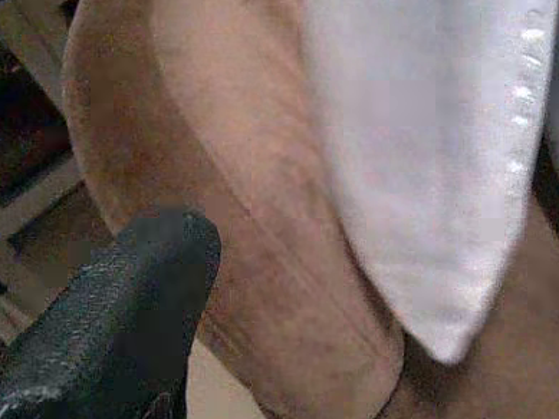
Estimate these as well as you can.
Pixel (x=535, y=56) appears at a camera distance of 28.8 cm.
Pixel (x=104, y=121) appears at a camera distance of 45.9 cm.
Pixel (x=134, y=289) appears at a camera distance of 7.2 cm.
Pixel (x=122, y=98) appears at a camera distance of 45.9 cm.
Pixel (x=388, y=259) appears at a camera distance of 35.8 cm.
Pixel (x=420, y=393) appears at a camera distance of 49.0 cm.
